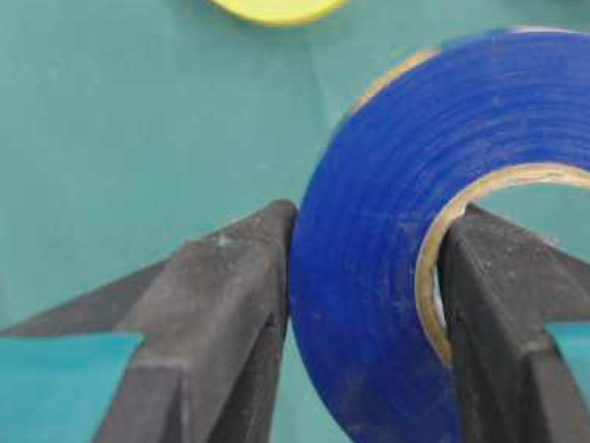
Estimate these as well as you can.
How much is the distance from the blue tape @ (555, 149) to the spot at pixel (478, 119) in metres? 0.012
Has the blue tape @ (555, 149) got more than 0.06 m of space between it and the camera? Yes.
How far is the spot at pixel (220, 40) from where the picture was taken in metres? 0.386
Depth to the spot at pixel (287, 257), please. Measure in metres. 0.156
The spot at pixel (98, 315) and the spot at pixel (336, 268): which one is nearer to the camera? spot at pixel (98, 315)
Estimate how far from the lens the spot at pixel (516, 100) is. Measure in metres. 0.141
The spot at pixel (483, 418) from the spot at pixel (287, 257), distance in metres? 0.045
